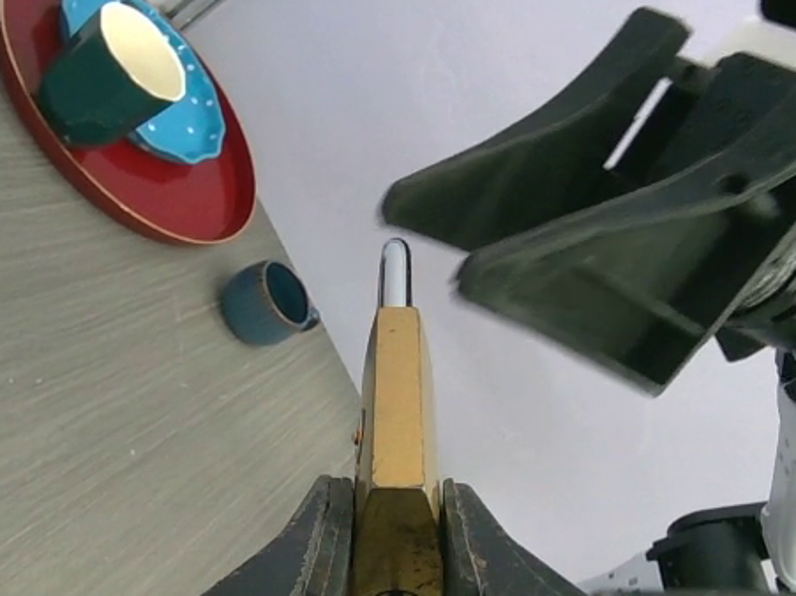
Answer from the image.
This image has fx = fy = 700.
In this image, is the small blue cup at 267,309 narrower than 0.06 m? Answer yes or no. No
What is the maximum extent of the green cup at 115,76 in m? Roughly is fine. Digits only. 0.12
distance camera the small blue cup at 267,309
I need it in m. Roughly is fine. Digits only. 0.70
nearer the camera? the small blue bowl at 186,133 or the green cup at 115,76 green cup
